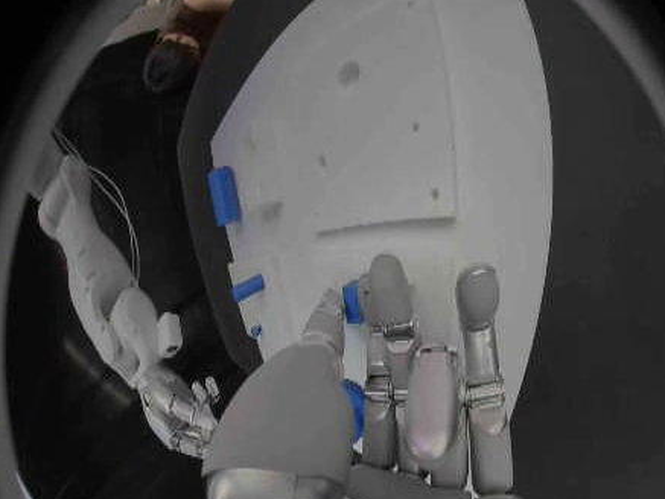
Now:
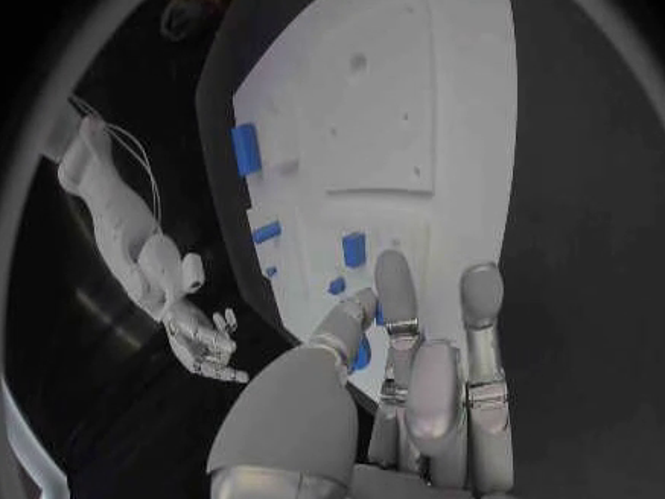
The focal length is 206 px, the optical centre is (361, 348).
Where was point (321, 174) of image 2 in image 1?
[311, 212]
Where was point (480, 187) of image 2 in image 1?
[511, 206]
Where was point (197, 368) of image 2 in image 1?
[175, 444]
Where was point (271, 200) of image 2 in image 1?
[253, 250]
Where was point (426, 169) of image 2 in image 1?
[447, 189]
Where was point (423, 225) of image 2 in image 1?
[446, 260]
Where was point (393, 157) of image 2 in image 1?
[402, 179]
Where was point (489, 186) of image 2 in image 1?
[521, 203]
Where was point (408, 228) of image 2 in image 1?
[426, 266]
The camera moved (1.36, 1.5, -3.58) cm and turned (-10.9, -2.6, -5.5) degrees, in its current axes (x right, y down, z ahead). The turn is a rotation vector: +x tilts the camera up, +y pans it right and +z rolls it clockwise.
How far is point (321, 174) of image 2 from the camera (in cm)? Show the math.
Match in image 1: (311, 212)
Lens distortion: too large to triangulate
Depth ≈ 16.9 cm
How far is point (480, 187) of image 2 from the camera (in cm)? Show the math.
Match in image 1: (511, 206)
Lens distortion: too large to triangulate
Depth ≈ 10.1 cm
